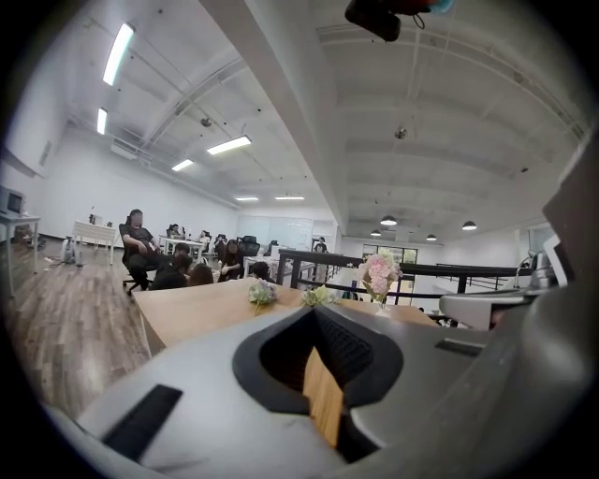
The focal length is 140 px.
In camera coordinates, the spot at (x=410, y=238) has a depth of 5.59 metres.
The camera sees the pink flowers at pixel (x=380, y=270) at a depth of 0.36 metres.
The direct distance between the pink flowers at pixel (x=380, y=270) and the spot at (x=188, y=186) works out to 6.59 metres.
Relative to the camera, the spot at (x=297, y=177) sits at a depth of 4.75 metres.
